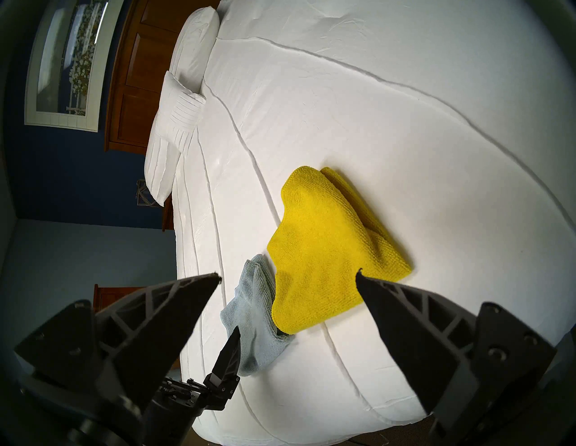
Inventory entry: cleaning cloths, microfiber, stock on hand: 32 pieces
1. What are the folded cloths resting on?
A bed with white bedding
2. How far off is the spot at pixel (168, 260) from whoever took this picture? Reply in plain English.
Looks like 2.44 meters.
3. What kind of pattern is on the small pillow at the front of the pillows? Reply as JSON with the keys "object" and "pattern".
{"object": "small pillow", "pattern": "stripes"}
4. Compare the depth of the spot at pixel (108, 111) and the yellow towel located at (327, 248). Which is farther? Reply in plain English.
The spot at pixel (108, 111) is the farther one.
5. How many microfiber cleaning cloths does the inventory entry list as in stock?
The entry lists 32 pieces in stock.
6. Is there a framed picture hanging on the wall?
Yes, a framed picture hangs on the dark blue wall.
